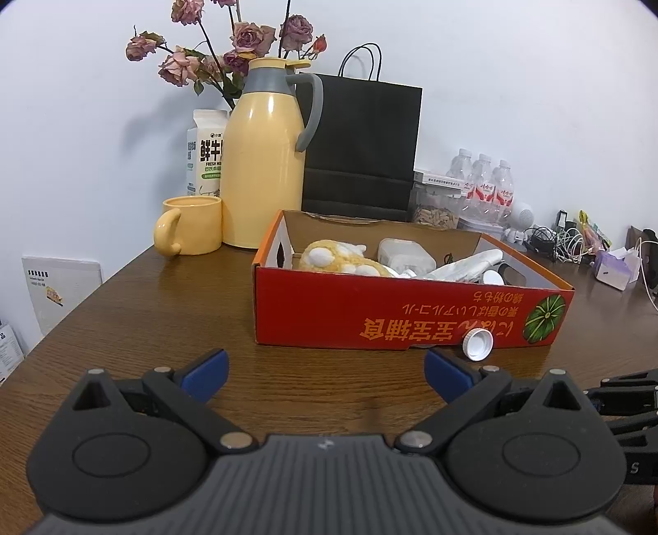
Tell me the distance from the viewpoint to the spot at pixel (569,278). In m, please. 0.54m
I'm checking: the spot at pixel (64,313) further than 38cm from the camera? Yes
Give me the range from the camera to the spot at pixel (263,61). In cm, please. 39cm
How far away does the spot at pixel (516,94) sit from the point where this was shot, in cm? 61cm
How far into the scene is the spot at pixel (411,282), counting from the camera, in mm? 229mm
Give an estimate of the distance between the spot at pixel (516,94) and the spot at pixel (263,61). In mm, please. 675mm
